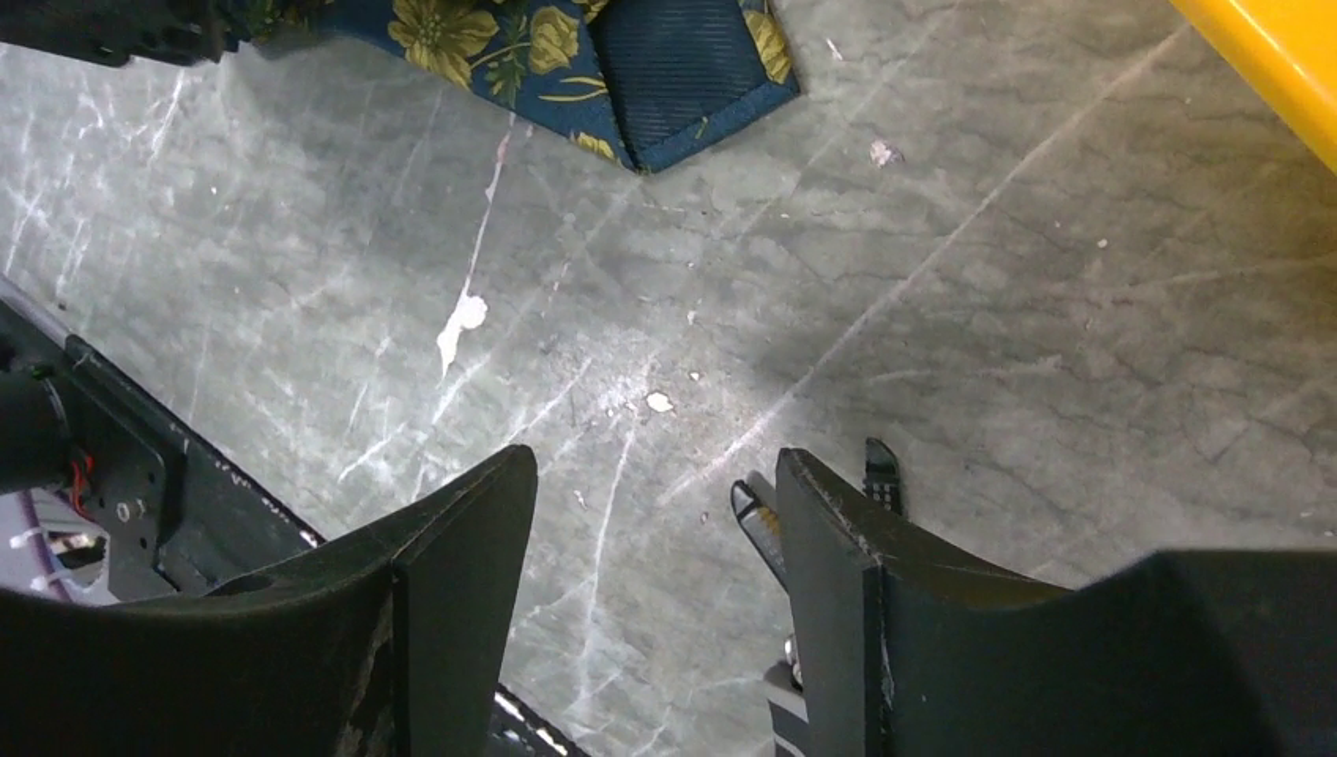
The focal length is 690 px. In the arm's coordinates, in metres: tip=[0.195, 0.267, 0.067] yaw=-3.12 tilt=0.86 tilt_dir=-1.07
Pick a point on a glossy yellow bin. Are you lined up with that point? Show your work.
Glossy yellow bin: at (1274, 35)
Where the gripper would land, going straight down: (754, 417)
Offset right in the picture ≈ 0.100 m
Offset up in the picture ≈ 0.072 m
Picture right, in the arm's axes = (cos(yaw), sin(yaw)) = (cos(-3.12), sin(-3.12)) = (-1.000, -0.022)
Picture up, in the arm's axes = (-sin(yaw), cos(yaw)) = (0.022, -1.000)
Move = offset right × picture right + offset up × picture up = 0.100 × (-1.000, -0.022) + 0.072 × (0.022, -1.000) = (-0.098, -0.074) m
New position = tip + move = (0.195, 0.267) + (-0.098, -0.074) = (0.097, 0.193) m
Distance to move = √((-0.098)² + (-0.074)²) = 0.123 m
Lined up (within 0.02 m)? 0.123 ≥ 0.02, so no
